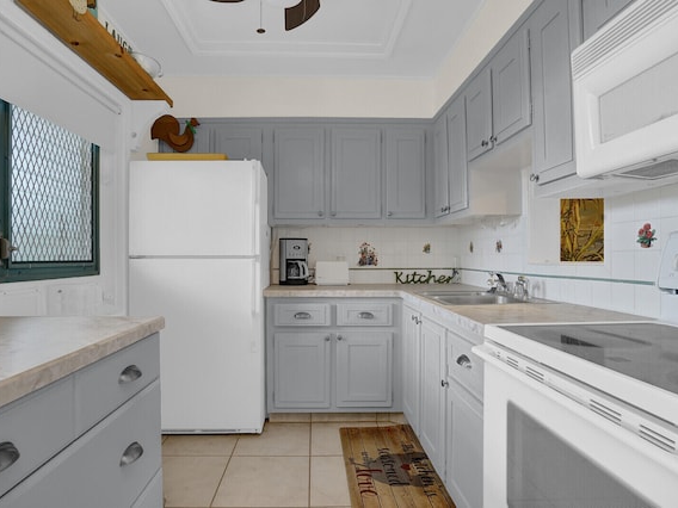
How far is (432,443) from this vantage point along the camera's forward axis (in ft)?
7.12

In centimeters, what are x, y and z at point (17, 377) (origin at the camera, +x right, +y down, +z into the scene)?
(-54, 21, 70)

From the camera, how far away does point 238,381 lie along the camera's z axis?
264 cm

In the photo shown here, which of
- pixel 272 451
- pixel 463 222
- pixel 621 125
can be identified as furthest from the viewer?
pixel 463 222

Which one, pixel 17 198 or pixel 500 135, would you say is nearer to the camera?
pixel 17 198

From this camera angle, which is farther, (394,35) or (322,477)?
(394,35)

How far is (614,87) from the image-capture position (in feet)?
3.56

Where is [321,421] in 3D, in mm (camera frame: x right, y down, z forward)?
(-124, 1175, 2966)

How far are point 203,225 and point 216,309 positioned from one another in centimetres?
52

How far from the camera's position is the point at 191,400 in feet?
8.60

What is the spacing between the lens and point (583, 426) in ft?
2.83

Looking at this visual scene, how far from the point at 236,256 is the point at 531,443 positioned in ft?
6.41

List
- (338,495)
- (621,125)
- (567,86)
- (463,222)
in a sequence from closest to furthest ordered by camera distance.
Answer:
(621,125) < (567,86) < (338,495) < (463,222)

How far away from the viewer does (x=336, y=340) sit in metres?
2.92

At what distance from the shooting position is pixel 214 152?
10.6 feet

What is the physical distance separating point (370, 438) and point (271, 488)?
80 centimetres

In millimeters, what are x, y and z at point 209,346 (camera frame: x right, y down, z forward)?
(-808, 576, 2616)

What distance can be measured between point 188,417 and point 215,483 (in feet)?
1.97

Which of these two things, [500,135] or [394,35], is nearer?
[500,135]

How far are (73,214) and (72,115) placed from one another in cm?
50

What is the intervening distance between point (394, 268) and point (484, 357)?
2243 mm

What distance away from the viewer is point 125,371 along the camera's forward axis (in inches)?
43.8

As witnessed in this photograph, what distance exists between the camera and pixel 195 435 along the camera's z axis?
267 cm
